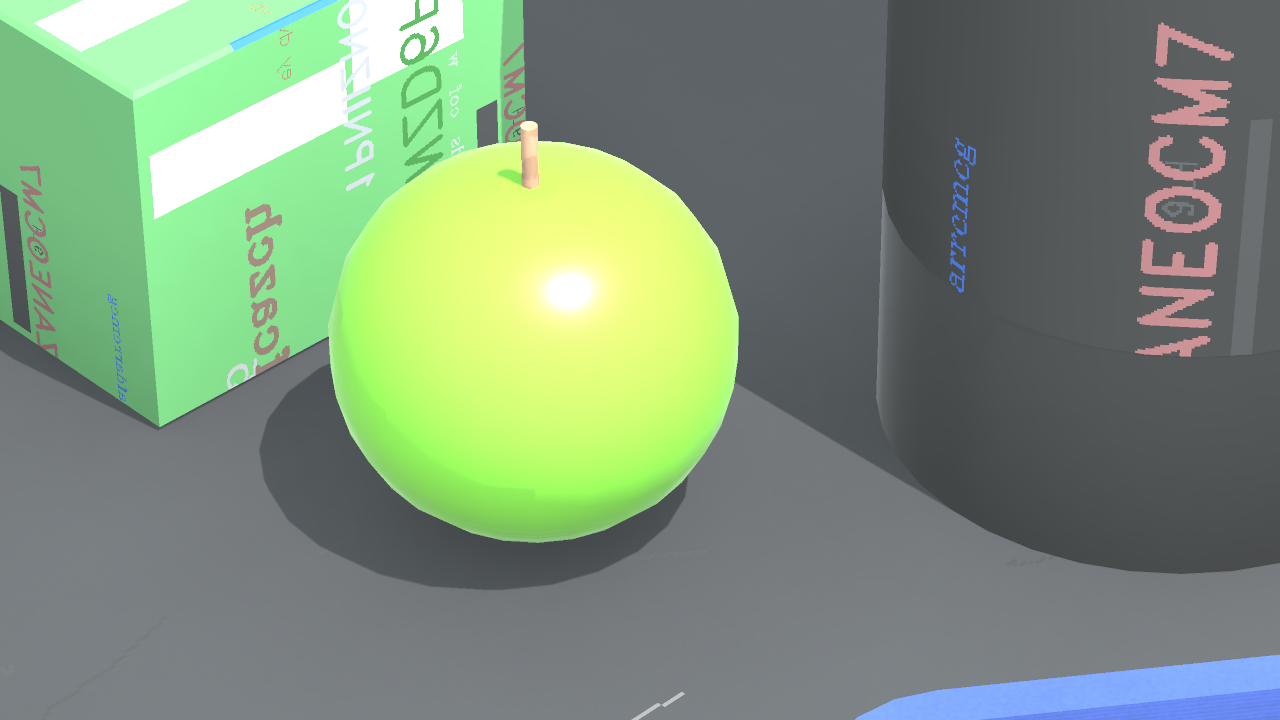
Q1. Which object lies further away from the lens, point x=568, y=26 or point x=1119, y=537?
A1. Point x=568, y=26.

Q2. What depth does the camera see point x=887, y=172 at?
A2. 0.696 m.

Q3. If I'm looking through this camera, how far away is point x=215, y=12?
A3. 0.703 m.

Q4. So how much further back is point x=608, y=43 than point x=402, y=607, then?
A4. 0.126 m.

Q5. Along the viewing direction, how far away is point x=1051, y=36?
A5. 0.644 m.

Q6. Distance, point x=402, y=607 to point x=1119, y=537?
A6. 0.107 m.

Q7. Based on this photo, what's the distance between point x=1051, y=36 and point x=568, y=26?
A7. 0.187 m.

